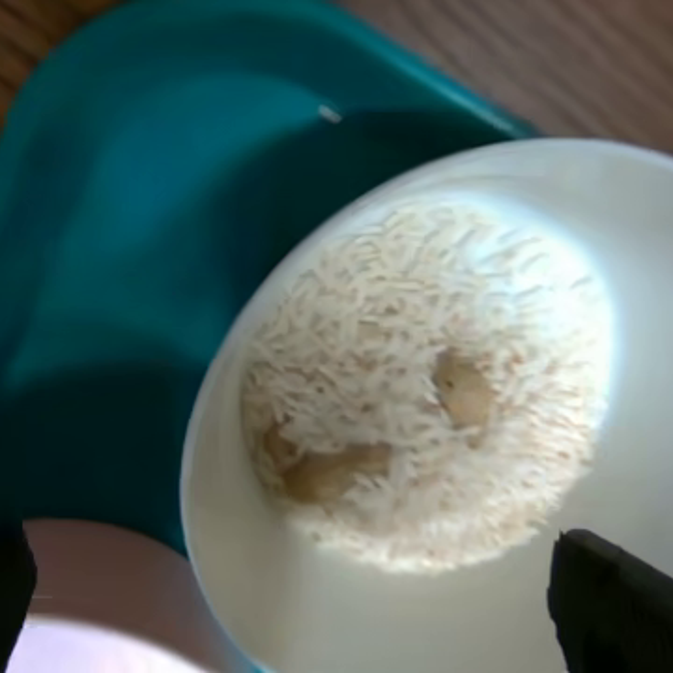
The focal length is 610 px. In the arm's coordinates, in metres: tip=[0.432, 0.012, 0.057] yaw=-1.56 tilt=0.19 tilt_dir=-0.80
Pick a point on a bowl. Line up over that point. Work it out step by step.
Bowl: pixel (481, 400)
Going straight down, the gripper lands at: (260, 415)
Gap right in the image ≈ 0.052 m
Gap up in the image ≈ 0.003 m
Image right, in the arm's axes = (cos(yaw), sin(yaw)) = (cos(-1.56), sin(-1.56)) = (0.011, -1.000)
Image up, in the arm's axes = (-sin(yaw), cos(yaw)) = (1.000, 0.011)
Move = gap right * image right + gap up * image up = 0.052 * (0.011, -1.000) + 0.003 * (1.000, 0.011) = (0.004, -0.052) m
Goal = tip + move = (0.432, 0.012) + (0.004, -0.052) = (0.436, -0.040) m
Distance to move = sqrt(0.004^2 + (-0.052)^2) = 0.052 m
Lined up before moving (within 0.02 m)? 0.052 >= 0.02, so no
